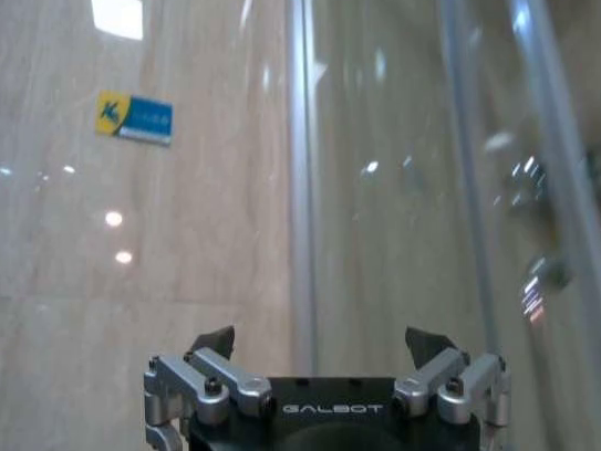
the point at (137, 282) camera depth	579 millimeters
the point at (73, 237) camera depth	560 millimeters
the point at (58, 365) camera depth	514 millimeters
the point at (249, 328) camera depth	628 millimeters
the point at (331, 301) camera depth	655 millimeters
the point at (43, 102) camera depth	571 millimeters
